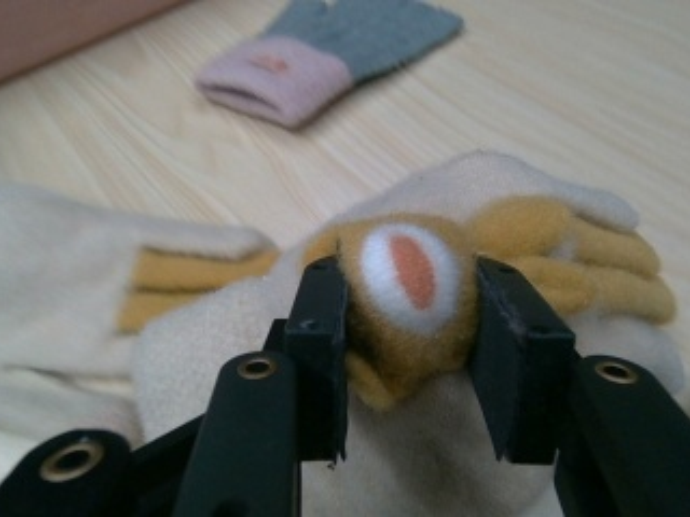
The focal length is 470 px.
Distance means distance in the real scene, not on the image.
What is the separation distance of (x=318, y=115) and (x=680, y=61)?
0.217m

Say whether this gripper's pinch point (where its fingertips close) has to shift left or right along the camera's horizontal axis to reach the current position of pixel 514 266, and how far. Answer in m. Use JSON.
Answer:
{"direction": "right", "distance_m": 0.024}

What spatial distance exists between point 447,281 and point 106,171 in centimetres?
22.7

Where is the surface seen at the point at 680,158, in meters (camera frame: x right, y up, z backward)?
(0.167, 0.050, -0.226)

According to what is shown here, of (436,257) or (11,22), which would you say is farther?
(11,22)

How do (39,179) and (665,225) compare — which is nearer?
(665,225)

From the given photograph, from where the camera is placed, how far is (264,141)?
0.256 meters

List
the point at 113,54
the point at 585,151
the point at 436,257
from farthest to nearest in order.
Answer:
1. the point at 113,54
2. the point at 585,151
3. the point at 436,257

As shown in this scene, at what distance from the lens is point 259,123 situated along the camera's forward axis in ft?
0.868

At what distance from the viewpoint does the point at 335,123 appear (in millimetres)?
260

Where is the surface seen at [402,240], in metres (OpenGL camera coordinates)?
(0.011, 0.003, -0.087)

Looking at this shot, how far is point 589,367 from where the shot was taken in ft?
0.218

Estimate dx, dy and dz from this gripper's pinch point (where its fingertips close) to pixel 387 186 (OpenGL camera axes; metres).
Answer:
(0.008, 0.042, -0.119)

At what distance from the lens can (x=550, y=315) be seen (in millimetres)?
73

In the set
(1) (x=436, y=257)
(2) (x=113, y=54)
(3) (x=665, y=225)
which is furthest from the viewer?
(2) (x=113, y=54)

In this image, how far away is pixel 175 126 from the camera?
26.8 centimetres

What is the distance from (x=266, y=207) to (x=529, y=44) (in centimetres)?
20.0

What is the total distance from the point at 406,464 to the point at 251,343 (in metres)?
0.042

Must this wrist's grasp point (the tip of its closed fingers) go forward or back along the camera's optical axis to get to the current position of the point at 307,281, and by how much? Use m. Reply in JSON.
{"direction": "back", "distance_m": 0.025}

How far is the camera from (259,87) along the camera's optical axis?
249 mm

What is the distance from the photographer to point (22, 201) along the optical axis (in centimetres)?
19.8

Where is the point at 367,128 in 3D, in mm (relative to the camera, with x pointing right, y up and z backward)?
(12, 71, -256)

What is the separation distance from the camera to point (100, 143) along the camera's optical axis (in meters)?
0.264

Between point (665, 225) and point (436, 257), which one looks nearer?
point (436, 257)

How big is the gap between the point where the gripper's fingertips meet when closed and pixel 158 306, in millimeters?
114

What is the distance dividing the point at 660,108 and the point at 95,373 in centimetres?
30.2

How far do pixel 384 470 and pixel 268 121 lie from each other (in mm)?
216
